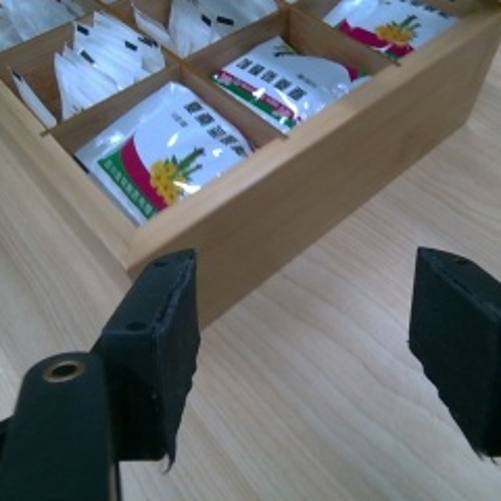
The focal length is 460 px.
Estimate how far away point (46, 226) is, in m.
0.251
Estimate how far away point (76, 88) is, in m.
0.214
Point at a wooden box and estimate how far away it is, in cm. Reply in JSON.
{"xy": [266, 209], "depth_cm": 18.4}
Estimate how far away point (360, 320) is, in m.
0.214
